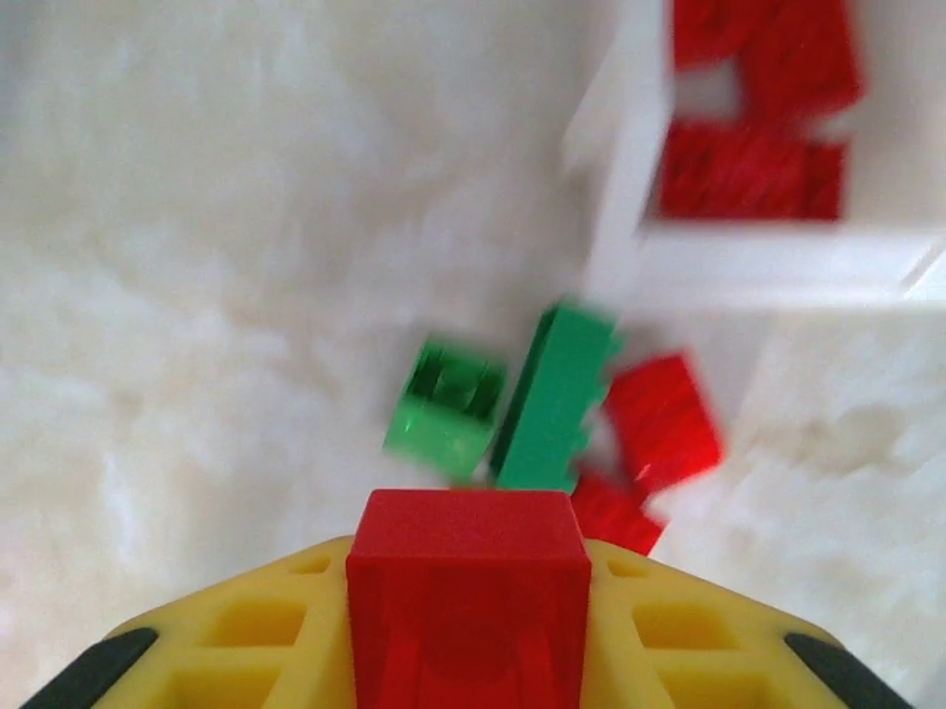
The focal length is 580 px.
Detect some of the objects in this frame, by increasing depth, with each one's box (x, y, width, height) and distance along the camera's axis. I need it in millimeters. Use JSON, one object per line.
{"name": "white box", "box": [565, 0, 381, 313], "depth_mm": 175}
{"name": "green toy brick", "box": [384, 338, 123, 145], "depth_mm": 180}
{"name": "green toy brick", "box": [491, 301, 131, 192], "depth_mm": 181}

